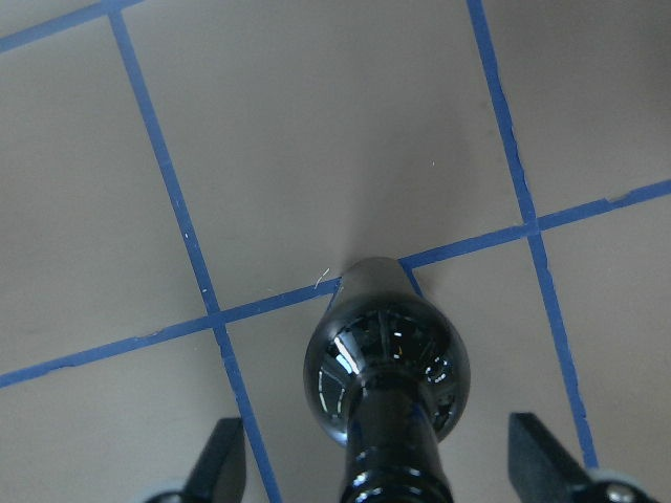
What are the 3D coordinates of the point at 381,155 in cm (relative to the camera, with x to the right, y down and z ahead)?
(2.8, -6.7, 34.7)

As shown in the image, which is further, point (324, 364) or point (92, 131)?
point (92, 131)

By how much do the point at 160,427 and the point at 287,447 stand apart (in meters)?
0.102

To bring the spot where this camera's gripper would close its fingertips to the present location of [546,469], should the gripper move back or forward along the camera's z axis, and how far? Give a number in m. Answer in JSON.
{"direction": "back", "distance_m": 0.046}

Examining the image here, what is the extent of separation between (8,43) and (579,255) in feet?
1.456

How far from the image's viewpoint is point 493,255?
1.152 ft

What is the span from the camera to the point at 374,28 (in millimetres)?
337

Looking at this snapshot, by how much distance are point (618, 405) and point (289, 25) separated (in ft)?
1.200

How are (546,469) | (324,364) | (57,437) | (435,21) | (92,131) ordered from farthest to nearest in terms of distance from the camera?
(57,437) → (92,131) → (435,21) → (324,364) → (546,469)

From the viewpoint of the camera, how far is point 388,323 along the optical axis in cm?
19.7

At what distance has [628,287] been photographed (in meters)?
0.348

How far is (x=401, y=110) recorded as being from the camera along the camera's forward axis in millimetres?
343

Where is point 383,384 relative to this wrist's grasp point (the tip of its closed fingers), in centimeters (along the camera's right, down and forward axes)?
(0.4, -1.0, 1.7)

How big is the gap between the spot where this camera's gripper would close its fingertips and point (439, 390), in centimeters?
4.4

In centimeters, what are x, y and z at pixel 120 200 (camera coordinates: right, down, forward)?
(-16.6, -3.6, 36.2)

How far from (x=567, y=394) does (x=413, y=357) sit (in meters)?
0.230

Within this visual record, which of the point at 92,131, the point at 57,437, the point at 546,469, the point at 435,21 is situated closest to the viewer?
the point at 546,469

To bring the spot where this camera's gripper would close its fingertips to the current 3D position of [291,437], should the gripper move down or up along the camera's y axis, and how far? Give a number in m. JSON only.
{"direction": "down", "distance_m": 0.087}

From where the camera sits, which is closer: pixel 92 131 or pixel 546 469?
pixel 546 469

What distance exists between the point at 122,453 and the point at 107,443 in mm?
14

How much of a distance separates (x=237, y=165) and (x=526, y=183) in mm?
208

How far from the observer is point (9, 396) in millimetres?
387

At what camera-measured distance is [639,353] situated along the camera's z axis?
353mm

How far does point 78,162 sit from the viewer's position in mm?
361

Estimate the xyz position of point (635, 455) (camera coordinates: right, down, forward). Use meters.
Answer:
(0.222, 0.156, 0.362)

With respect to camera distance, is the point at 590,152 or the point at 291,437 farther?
the point at 291,437

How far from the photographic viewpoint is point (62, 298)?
0.374 meters
